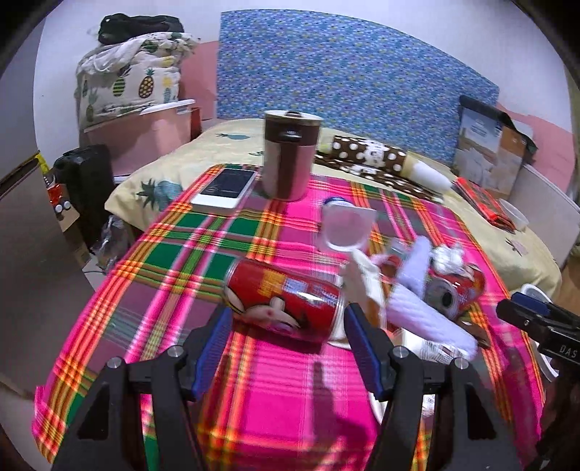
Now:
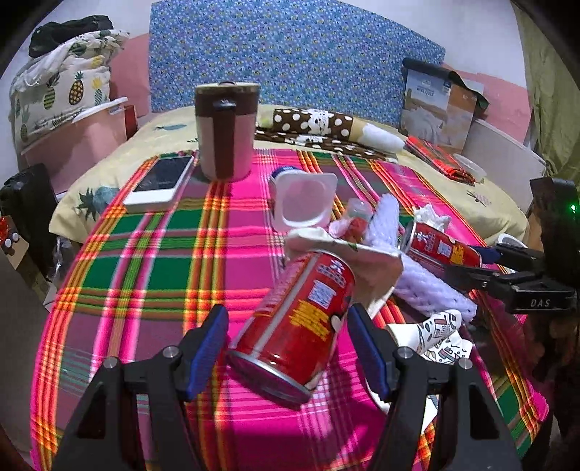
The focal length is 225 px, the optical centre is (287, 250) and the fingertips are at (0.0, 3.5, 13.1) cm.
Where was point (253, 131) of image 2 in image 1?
[312, 159]
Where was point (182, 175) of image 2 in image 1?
[245, 188]
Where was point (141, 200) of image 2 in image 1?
[207, 203]
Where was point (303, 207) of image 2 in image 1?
[345, 235]
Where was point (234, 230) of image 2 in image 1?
[284, 243]
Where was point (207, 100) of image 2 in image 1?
[274, 129]
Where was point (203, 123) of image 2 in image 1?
[269, 146]
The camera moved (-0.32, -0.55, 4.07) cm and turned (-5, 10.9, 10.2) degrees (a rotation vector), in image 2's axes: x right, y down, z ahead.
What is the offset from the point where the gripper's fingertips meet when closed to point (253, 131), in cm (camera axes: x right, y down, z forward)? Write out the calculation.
Same point in image 1: (312, 159)
Lens distortion: too large to triangulate
Depth ≈ 27.1 cm
Right of the camera ≈ -4.6 cm
Down from the camera ≈ -16.1 cm
From the fingertips = (right, down, depth) - fingertips = (-4.6, -16.1, 27.1) - (0.0, 3.5, 13.1) = (-4.6, -19.6, 14.0) cm
Would closing now pinch that exact spot? no
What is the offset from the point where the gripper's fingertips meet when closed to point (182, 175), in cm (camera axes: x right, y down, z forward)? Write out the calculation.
Same point in image 1: (245, 188)
Lens distortion: too large to triangulate
Depth ≈ 27.0 cm
Right of the camera ≈ -14.2 cm
Down from the camera ≈ -10.1 cm
From the fingertips = (right, down, depth) - fingertips = (-14.2, -10.1, 27.0) - (0.0, 3.5, 13.1) = (-14.2, -13.6, 13.9) cm
Would closing now pinch that exact spot? no
